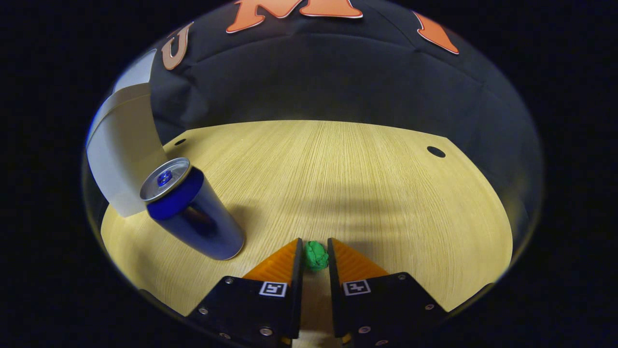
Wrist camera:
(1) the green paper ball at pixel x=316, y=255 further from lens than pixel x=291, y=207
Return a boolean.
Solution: false
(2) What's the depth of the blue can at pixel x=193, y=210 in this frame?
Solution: 8.3 cm
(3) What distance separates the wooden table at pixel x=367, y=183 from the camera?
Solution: 21.8 cm
